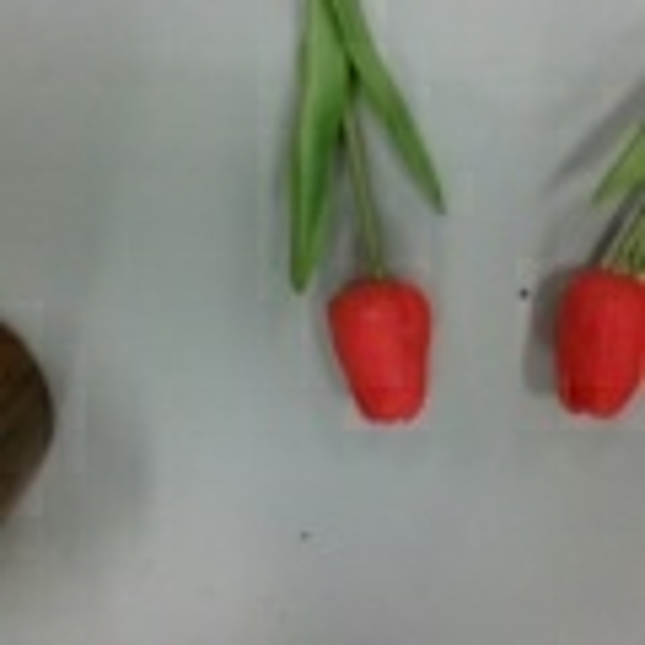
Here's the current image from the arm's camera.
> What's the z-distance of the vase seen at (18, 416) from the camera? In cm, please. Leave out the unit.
26.1
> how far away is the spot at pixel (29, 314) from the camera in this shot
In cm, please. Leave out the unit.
27.7
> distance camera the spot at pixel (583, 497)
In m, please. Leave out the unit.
0.300
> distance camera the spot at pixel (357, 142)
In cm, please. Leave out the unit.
25.4
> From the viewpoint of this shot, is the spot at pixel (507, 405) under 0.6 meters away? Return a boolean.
true
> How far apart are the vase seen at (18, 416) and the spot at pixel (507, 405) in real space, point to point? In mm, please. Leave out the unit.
163
